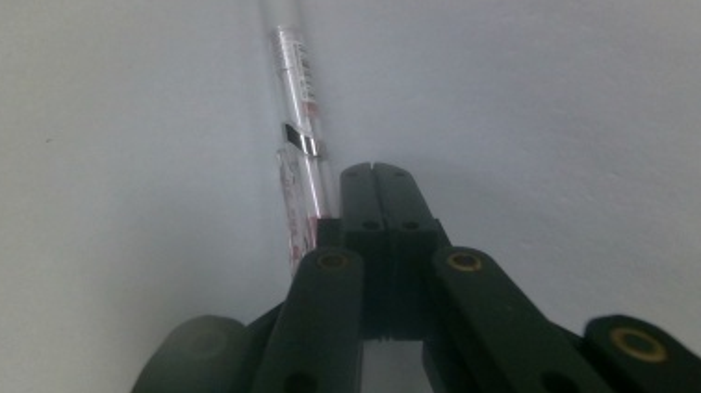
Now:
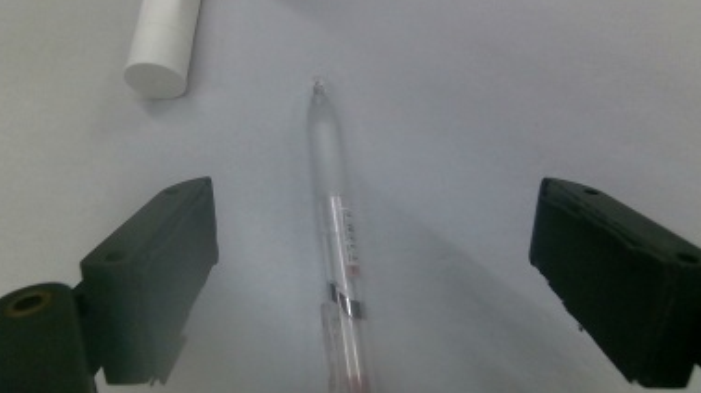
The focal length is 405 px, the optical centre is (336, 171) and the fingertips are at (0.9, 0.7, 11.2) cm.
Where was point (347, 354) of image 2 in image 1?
[307, 195]
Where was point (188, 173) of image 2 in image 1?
[120, 26]
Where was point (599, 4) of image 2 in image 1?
out of view
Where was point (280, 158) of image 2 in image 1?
out of view
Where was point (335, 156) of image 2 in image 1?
out of view
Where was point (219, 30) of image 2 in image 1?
out of view
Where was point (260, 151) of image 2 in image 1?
out of view
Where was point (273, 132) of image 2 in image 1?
out of view
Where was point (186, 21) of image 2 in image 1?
out of view
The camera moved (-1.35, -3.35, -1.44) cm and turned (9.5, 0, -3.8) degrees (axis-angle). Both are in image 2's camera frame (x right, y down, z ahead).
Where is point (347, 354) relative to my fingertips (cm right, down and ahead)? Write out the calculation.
Same point in image 1: (307, 195)
Lens distortion: small
Corrected for the turn = (307, 195) rotated by (-9.5, 0, 3.8) degrees = (302, 262)
Disparity in y = 262 - 354 = -92 px
Pixels from centre = 262 - 171 = 91 px
Depth = (focal length × move down - pixels from centre × move ahead) / disparity = (405 × (-3.35) - 91 × (-1.44)) / (-92) = (-1356.75 - (-131.04)) / (-92) = -1225.71 / (-92) = 13.3 cm
Right of the camera = (x - centre x) × depth / focal length = (347 - 336) × 13.3 / 405 = 0.4 cm
Down from the camera = (y - centre y) × depth / focal length = (354 - 171) × 13.3 / 405 = 6.0 cm
From the fingertips = (right, down, depth) - fingertips = (0.4, 6.0, 13.3) - (0.9, 0.7, 11.2) = (-0.5, 5.3, 2.1) cm
Between the fingers? no
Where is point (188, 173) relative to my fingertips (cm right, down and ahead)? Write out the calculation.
Same point in image 1: (120, 26)
Lens distortion: small
Corrected for the turn = (120, 26) rotated by (-9.5, 0, 3.8) degrees = (137, 85)
Disparity in y = 85 - 173 = -88 px
Pixels from centre = 85 - 171 = -86 px
Depth = (focal length × move down - pixels from centre × move ahead) / disparity = (405 × (-3.35) - (-86) × (-1.44)) / (-88) = (-1356.75 - 123.84) / (-88) = -1480.59 / (-88) = 16.8 cm
Right of the camera = (x - centre x) × depth / focal length = (188 - 336) × 16.8 / 405 = -6.1 cm
Down from the camera = (y - centre y) × depth / focal length = (173 - 171) × 16.8 / 405 = 0.1 cm
From the fingertips = (right, down, depth) - fingertips = (-6.1, 0.1, 16.8) - (0.9, 0.7, 11.2) = (-7.0, -0.6, 5.6) cm
Between the fingers? no
